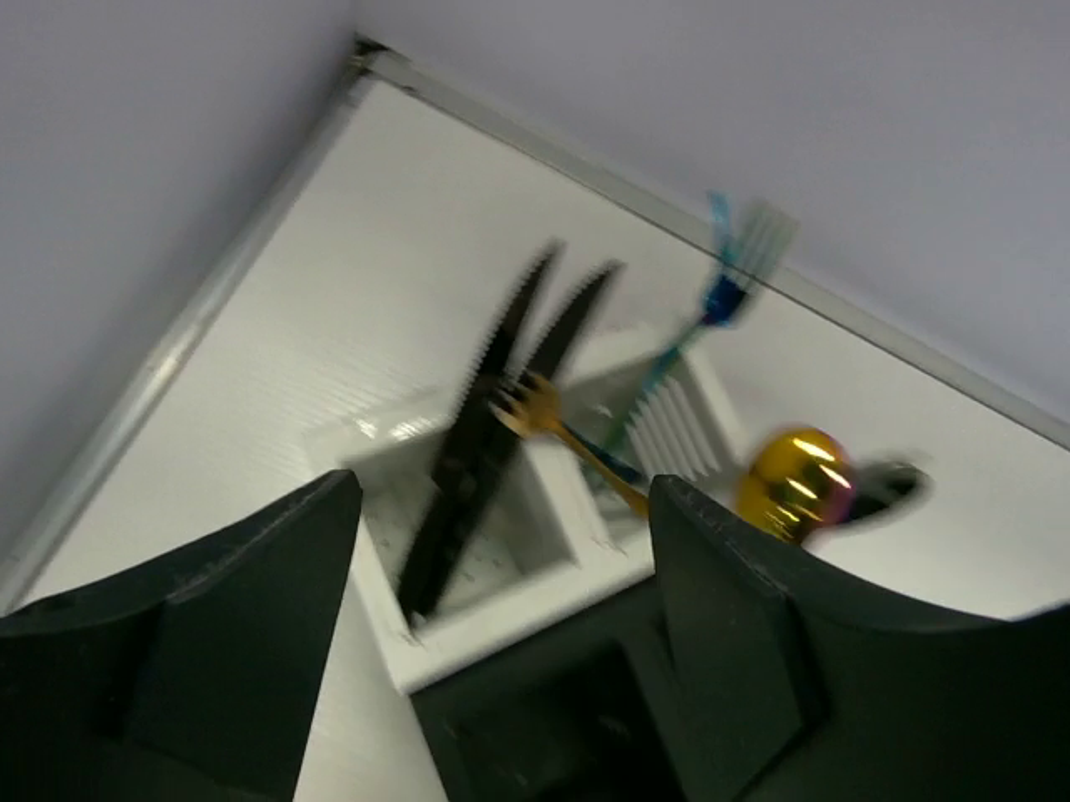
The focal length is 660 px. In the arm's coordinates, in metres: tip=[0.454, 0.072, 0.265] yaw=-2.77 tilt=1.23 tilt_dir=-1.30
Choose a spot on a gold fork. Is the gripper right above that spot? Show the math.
Gold fork: pixel (560, 431)
Going straight down, the gripper lands at: (425, 558)
Offset right in the picture: about 0.048 m
Offset up in the picture: about 0.048 m
Picture right, in the arm's axes = (cos(yaw), sin(yaw)) = (cos(-2.77), sin(-2.77)) = (-0.932, -0.363)
Picture up, in the arm's axes = (-sin(yaw), cos(yaw)) = (0.363, -0.932)
Move = offset right * picture right + offset up * picture up = 0.048 * (-0.932, -0.363) + 0.048 * (0.363, -0.932) = (-0.027, -0.062) m
New position = tip + move = (0.454, 0.072) + (-0.027, -0.062) = (0.427, 0.010) m
Distance to move = sqrt((-0.027)^2 + (-0.062)^2) = 0.068 m
Lined up (within 0.02 m)? 0.068 >= 0.02, so no
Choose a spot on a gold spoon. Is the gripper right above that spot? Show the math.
Gold spoon: pixel (801, 477)
Going straight down, the gripper lands at: (425, 558)
Offset right in the picture: about 0.135 m
Offset up in the picture: about 0.026 m
Picture right, in the arm's axes = (cos(yaw), sin(yaw)) = (cos(-2.77), sin(-2.77)) = (-0.932, -0.363)
Picture up, in the arm's axes = (-sin(yaw), cos(yaw)) = (0.363, -0.932)
Move = offset right * picture right + offset up * picture up = 0.135 * (-0.932, -0.363) + 0.026 * (0.363, -0.932) = (-0.116, -0.073) m
New position = tip + move = (0.454, 0.072) + (-0.116, -0.073) = (0.338, -0.001) m
Distance to move = sqrt((-0.116)^2 + (-0.073)^2) = 0.137 m
Lined up (within 0.02 m)? 0.137 >= 0.02, so no
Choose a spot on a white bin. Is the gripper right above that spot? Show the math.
White bin: pixel (504, 560)
Going straight down, the gripper lands at: (425, 558)
Offset right in the picture: about 0.056 m
Offset up in the picture: about 0.009 m
Picture right, in the arm's axes = (cos(yaw), sin(yaw)) = (cos(-2.77), sin(-2.77)) = (-0.932, -0.363)
Picture up, in the arm's axes = (-sin(yaw), cos(yaw)) = (0.363, -0.932)
Move = offset right * picture right + offset up * picture up = 0.056 * (-0.932, -0.363) + 0.009 * (0.363, -0.932) = (-0.049, -0.029) m
New position = tip + move = (0.454, 0.072) + (-0.049, -0.029) = (0.405, 0.043) m
Distance to move = sqrt((-0.049)^2 + (-0.029)^2) = 0.057 m
Lined up (within 0.02 m)? 0.057 >= 0.02, so no
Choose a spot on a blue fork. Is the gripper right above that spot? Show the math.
Blue fork: pixel (736, 269)
Going straight down, the gripper lands at: (425, 558)
Offset right in the picture: about 0.119 m
Offset up in the picture: about 0.118 m
Picture right, in the arm's axes = (cos(yaw), sin(yaw)) = (cos(-2.77), sin(-2.77)) = (-0.932, -0.363)
Picture up, in the arm's axes = (-sin(yaw), cos(yaw)) = (0.363, -0.932)
Move = offset right * picture right + offset up * picture up = 0.119 * (-0.932, -0.363) + 0.118 * (0.363, -0.932) = (-0.068, -0.153) m
New position = tip + move = (0.454, 0.072) + (-0.068, -0.153) = (0.386, -0.081) m
Distance to move = sqrt((-0.068)^2 + (-0.153)^2) = 0.167 m
Lined up (within 0.02 m)? 0.167 >= 0.02, so no
